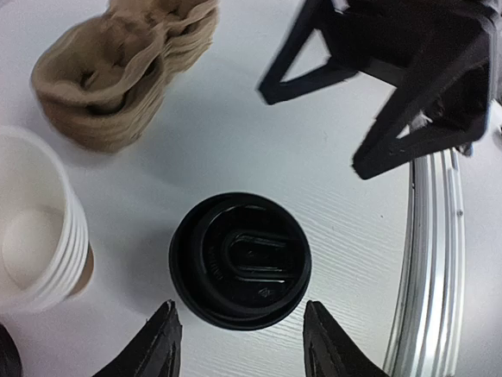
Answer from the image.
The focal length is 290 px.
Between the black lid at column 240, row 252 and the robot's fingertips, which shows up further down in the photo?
the robot's fingertips
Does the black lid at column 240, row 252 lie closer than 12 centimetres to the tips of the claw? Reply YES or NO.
YES
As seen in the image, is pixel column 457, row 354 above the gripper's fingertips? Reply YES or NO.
NO
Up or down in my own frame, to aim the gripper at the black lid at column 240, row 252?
down
